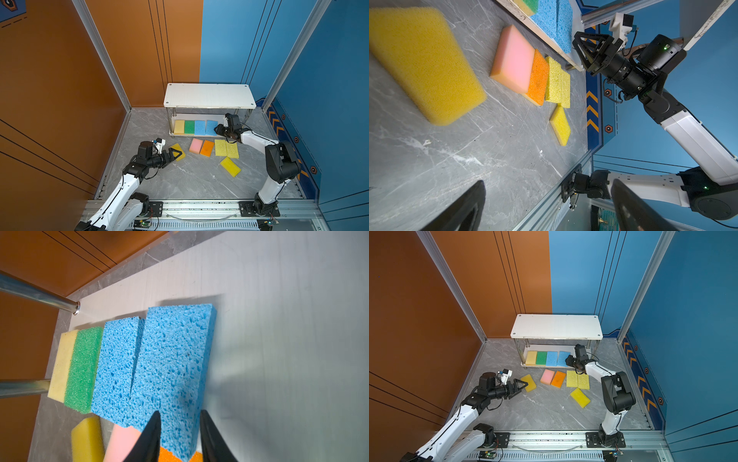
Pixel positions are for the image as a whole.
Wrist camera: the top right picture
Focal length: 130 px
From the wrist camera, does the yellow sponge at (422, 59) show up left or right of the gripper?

I'm going with left.

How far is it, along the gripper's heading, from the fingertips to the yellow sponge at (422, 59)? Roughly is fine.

3 inches in the pointing direction.

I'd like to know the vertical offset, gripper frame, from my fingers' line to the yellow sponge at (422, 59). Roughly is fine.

Moving 3 inches up aligns it.

